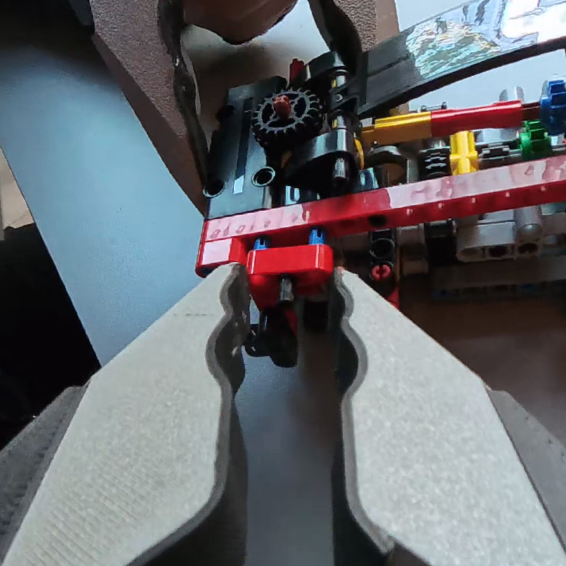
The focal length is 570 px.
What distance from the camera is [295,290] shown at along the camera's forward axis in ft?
0.492

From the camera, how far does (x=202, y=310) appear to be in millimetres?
116

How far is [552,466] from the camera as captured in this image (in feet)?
0.256

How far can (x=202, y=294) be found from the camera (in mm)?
120
